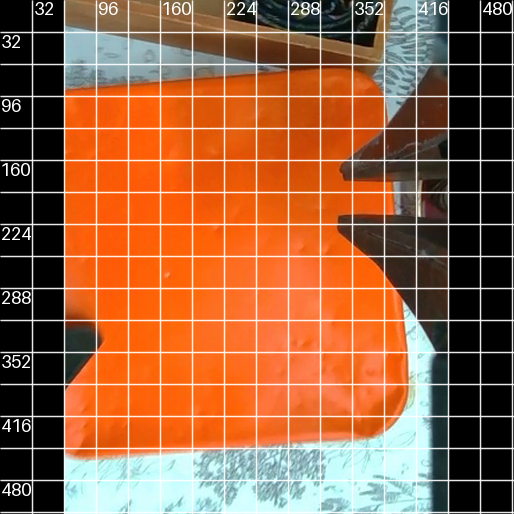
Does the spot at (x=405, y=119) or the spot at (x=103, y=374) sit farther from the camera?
The spot at (x=103, y=374).

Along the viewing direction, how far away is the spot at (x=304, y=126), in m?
About 0.242 m.

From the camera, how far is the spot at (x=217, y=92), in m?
About 0.244 m.

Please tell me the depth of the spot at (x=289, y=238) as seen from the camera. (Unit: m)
About 0.250 m.

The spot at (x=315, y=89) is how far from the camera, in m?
About 0.239 m.

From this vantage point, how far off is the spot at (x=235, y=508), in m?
About 0.328 m.

